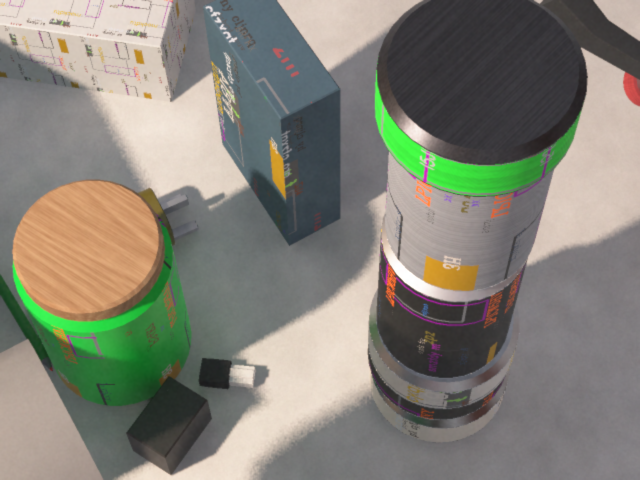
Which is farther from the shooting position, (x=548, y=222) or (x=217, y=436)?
(x=548, y=222)

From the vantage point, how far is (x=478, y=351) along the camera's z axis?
0.75 meters

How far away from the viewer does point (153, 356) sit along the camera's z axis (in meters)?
0.84

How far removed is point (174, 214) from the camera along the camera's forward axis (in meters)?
0.95

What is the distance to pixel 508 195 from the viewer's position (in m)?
0.60

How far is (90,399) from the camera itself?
883 mm

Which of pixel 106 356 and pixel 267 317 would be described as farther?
pixel 267 317

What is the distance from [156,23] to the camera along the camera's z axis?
37.01 inches

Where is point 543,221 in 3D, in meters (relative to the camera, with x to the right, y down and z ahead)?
(0.148, -0.012, 0.946)

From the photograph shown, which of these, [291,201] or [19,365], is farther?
[291,201]

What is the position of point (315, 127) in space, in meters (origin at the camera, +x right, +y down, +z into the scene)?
(-0.003, -0.065, 0.828)

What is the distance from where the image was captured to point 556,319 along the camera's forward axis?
91.4 centimetres

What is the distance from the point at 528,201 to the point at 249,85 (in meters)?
0.26

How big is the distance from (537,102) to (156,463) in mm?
401

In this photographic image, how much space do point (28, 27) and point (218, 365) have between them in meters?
0.26

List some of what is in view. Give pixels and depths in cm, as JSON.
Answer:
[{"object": "can", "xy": [479, 94], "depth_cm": 56.6}, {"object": "plug", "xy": [225, 374], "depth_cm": 88.7}]

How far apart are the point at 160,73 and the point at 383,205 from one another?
0.17 metres

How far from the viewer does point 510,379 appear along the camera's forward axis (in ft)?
2.94
